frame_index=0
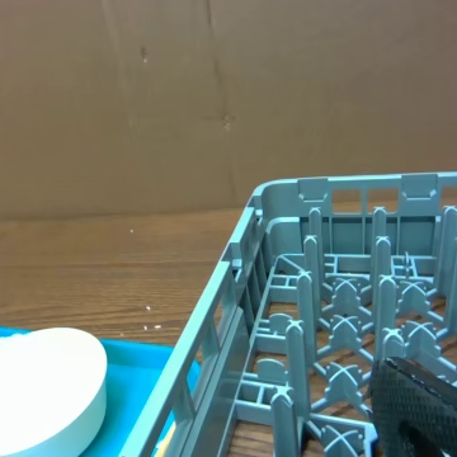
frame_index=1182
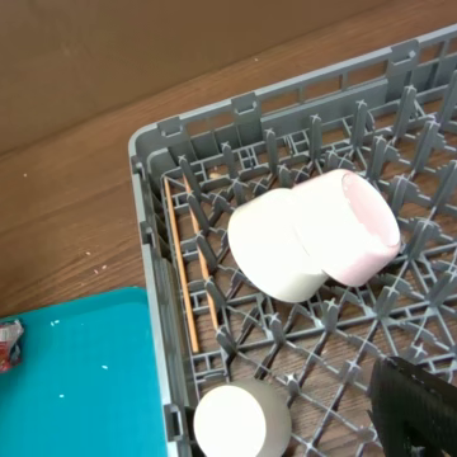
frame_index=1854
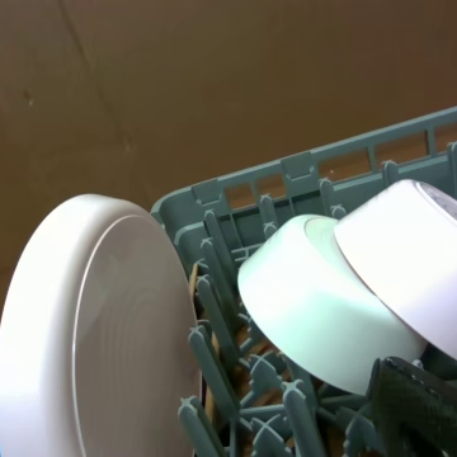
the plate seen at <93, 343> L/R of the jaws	left
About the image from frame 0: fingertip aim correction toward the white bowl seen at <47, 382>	3.7 inches left; 6.2 inches down
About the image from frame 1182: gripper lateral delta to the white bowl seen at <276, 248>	3.6 inches right
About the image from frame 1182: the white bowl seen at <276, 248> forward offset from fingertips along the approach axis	10.7 inches
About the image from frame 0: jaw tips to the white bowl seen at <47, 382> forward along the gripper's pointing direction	6.0 inches
